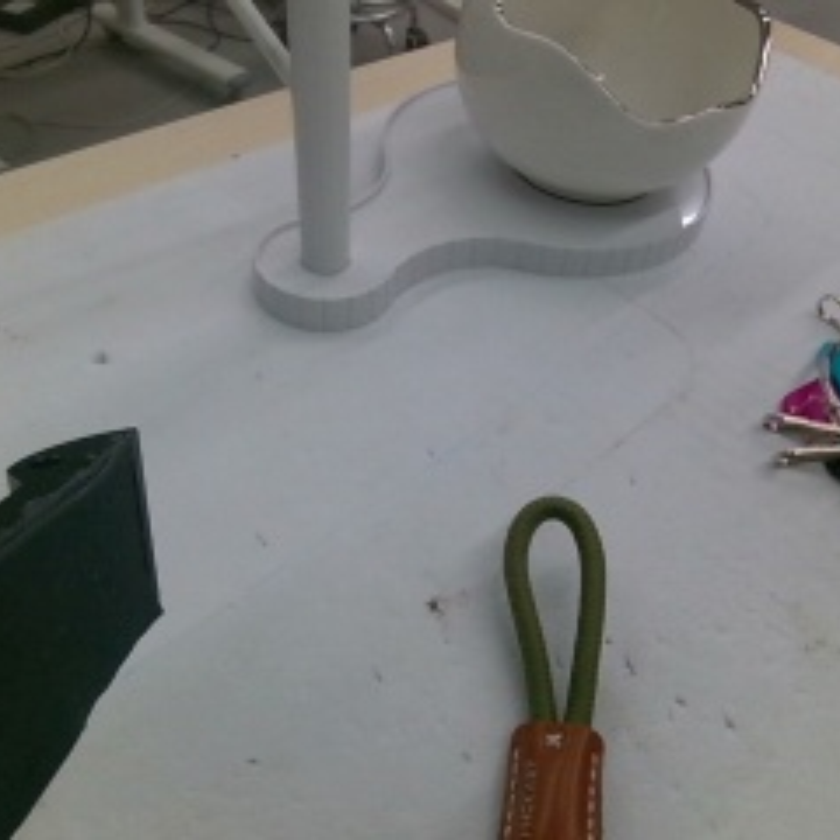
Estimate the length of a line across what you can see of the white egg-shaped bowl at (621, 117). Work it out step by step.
Actual size ≈ 12.1 cm
Opposite edges: (463, 101), (754, 101)
Size in the image = 754 - 463 = 291 px
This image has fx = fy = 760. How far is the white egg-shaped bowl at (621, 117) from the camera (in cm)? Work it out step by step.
Distance from the camera = focal length · actual size / size in the image = 760 · 12.1 / 291 = 31.6 cm
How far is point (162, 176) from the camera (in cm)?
39.0
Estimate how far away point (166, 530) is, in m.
0.234
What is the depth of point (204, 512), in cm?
24.0
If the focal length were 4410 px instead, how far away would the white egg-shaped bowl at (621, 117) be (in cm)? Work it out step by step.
Distance from the camera = focal length · actual size / size in the image = 4410 · 12.1 / 291 = 183.4 cm
